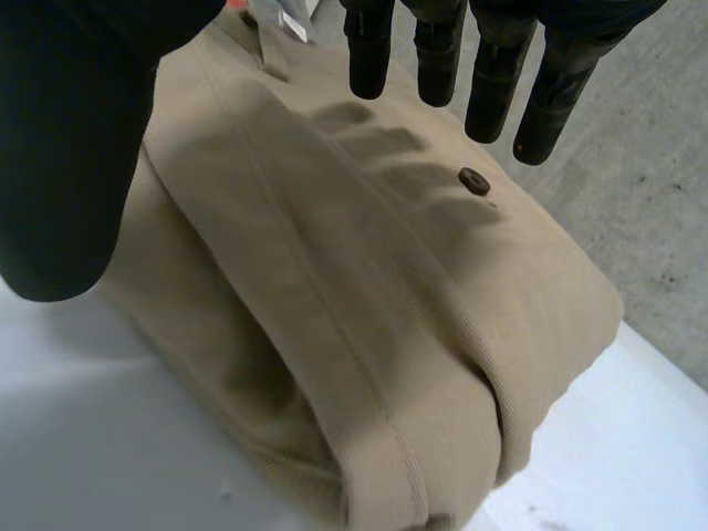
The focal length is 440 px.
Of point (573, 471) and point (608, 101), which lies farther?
point (608, 101)

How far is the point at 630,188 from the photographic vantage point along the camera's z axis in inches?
22.65

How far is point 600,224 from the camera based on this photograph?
1.957 ft

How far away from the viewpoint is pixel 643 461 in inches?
9.61

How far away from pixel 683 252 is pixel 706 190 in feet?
0.259

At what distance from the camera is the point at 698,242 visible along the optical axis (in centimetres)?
53.4

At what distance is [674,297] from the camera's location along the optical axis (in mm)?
551

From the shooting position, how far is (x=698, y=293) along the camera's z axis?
1.757 feet

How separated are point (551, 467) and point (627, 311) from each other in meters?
0.486

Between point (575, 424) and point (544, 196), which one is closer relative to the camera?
point (575, 424)

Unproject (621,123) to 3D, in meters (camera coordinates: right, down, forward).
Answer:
(0.363, -0.186, 0.578)

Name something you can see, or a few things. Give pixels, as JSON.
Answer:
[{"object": "small dark button", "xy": [476, 179]}]

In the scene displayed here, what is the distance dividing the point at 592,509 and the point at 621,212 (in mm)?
511

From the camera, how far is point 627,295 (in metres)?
0.579

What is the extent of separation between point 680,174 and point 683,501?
456 millimetres

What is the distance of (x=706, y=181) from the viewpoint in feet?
1.732

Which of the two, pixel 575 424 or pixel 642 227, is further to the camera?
pixel 642 227

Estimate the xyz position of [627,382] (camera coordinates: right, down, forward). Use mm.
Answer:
(224, 97, 348)
